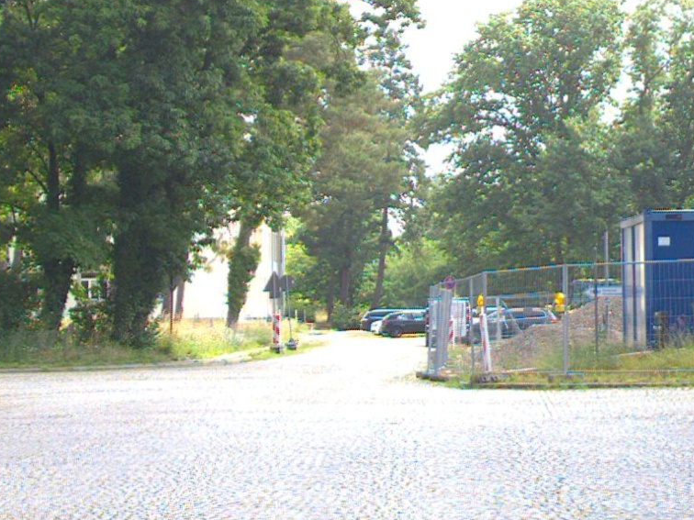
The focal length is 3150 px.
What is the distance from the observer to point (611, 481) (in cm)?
2752

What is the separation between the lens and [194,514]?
72.7ft

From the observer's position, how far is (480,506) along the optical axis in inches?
929

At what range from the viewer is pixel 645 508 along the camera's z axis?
23372 mm
